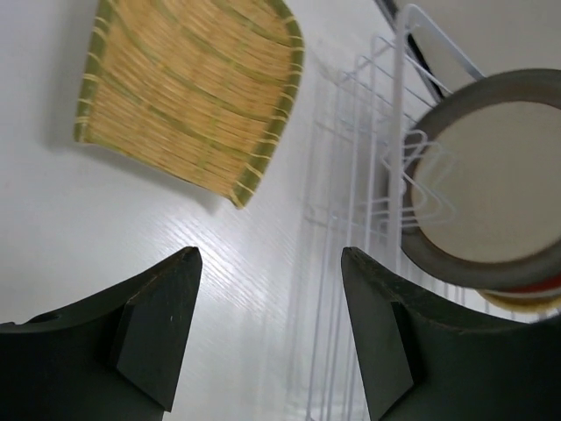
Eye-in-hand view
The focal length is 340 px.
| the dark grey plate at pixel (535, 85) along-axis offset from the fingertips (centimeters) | 21.3 |
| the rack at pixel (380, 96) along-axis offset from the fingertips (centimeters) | 32.8 |
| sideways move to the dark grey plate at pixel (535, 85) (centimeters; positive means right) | +24.3 |
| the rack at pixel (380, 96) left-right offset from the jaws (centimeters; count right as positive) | +13.8 |
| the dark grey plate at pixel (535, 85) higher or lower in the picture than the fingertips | higher |
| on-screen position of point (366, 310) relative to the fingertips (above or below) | below |
